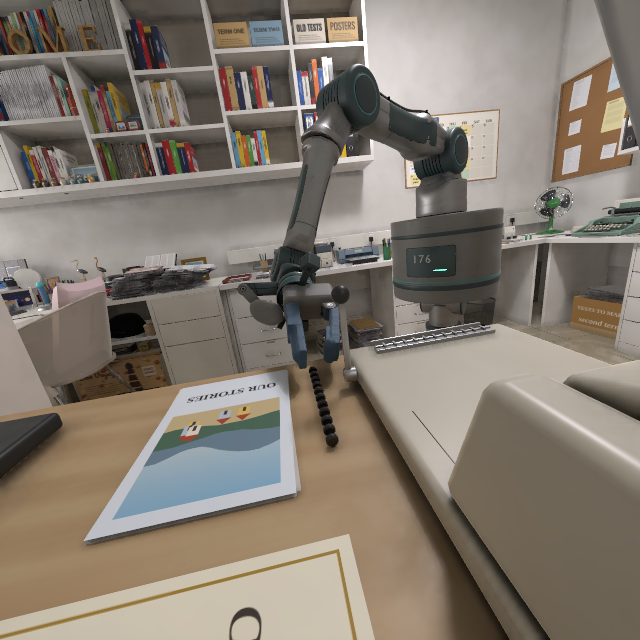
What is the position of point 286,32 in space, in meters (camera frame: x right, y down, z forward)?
(-0.236, -2.029, 1.953)

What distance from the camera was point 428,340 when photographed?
372 millimetres

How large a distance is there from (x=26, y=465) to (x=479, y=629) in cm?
39.9

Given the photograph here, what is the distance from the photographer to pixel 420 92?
238.4cm

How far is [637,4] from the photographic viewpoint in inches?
2.93

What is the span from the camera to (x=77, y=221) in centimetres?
226.7

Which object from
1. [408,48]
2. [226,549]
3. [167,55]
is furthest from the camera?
[408,48]

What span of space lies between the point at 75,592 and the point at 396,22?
3.370 m

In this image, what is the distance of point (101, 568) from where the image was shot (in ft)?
0.574

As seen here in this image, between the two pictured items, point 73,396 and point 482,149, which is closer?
point 73,396

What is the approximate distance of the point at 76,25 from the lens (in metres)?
1.778

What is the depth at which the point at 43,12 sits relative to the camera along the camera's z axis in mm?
1741

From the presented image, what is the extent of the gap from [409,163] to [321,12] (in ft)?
4.248

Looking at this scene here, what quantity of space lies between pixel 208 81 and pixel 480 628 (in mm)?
2805

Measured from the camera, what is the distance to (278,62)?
2049 mm

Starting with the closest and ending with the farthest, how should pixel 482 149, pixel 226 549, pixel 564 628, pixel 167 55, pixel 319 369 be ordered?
1. pixel 564 628
2. pixel 226 549
3. pixel 319 369
4. pixel 167 55
5. pixel 482 149

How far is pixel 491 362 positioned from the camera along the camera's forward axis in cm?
30.7

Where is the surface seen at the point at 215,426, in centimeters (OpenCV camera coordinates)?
(-11.2, 11.4, 29.7)

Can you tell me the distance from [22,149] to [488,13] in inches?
148.79

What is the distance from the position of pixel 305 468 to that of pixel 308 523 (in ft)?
0.154

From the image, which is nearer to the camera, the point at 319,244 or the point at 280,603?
the point at 280,603

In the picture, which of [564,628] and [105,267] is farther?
[105,267]

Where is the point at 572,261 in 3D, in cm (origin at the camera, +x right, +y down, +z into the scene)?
(207.9, -48.2, 227.8)
